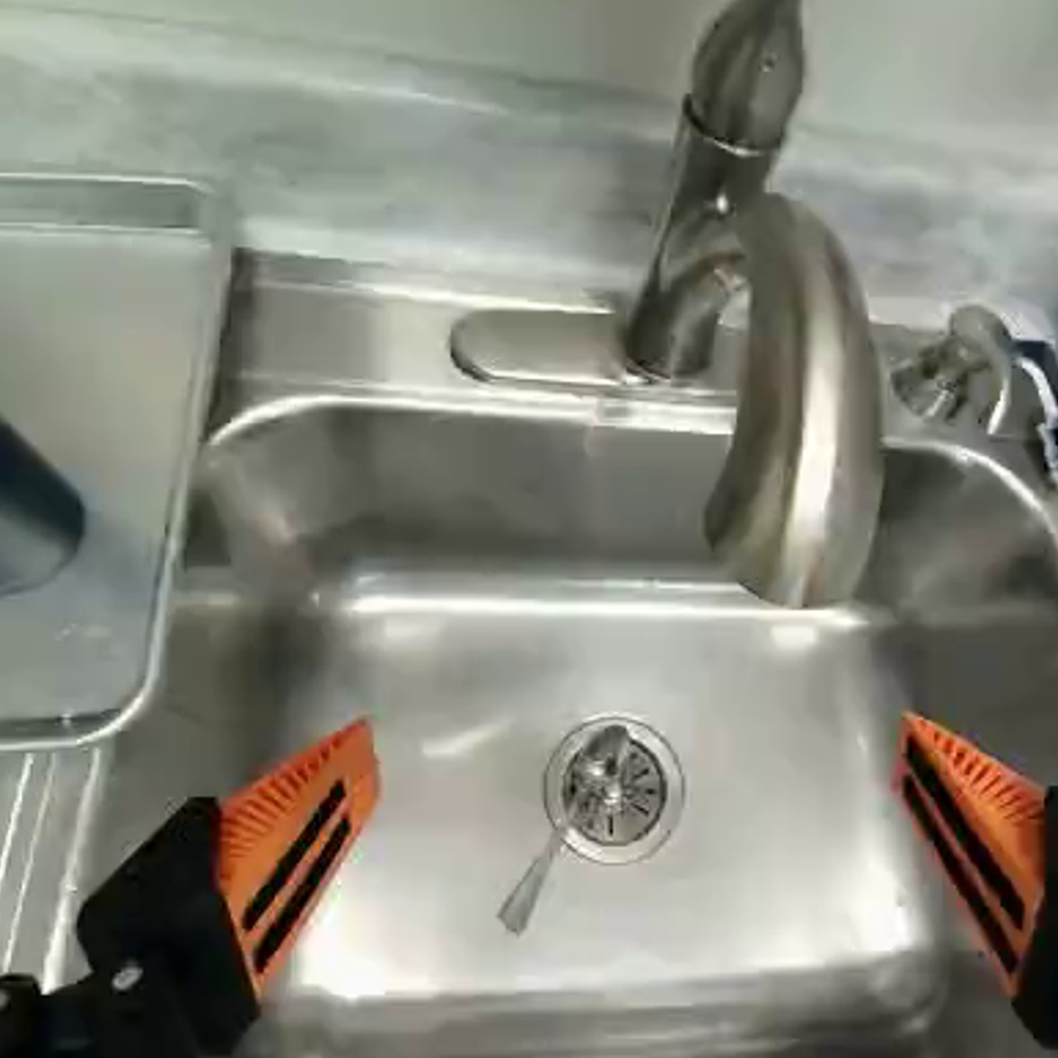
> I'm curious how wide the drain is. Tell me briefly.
Approximately 112 millimeters.
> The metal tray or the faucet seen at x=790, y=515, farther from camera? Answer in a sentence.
The metal tray is further away.
